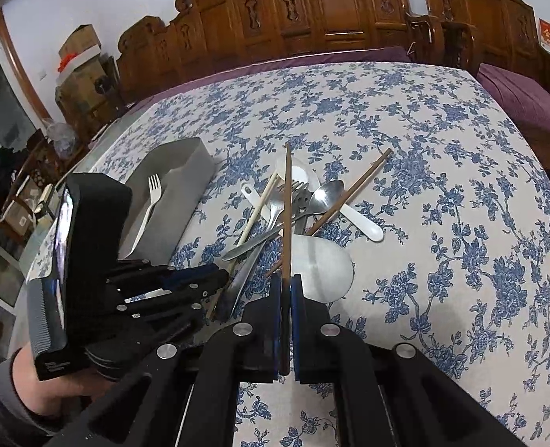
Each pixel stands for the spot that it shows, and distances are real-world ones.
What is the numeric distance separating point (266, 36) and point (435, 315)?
1.412m

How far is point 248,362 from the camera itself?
6.9 centimetres

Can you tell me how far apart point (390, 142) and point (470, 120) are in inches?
6.92

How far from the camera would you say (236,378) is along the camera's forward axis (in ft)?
0.209

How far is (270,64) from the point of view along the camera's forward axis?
1.033 metres

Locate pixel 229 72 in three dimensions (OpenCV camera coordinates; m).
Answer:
(-0.264, -0.841, 1.147)

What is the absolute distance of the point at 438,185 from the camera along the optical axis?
0.227 meters

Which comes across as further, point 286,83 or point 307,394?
point 286,83

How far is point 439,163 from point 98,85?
83.33 inches

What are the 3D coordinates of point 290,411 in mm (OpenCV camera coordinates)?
(10, 145, 145)

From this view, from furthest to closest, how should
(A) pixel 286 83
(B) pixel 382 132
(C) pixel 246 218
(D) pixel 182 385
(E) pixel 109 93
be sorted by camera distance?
1. (E) pixel 109 93
2. (A) pixel 286 83
3. (B) pixel 382 132
4. (C) pixel 246 218
5. (D) pixel 182 385

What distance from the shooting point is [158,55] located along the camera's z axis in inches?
50.34

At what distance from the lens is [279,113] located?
0.416 metres

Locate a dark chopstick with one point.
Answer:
[286,209]

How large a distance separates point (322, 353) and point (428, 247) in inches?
6.97

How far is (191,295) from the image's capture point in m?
0.169

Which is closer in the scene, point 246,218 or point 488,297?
point 488,297

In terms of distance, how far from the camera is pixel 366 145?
29.9 centimetres
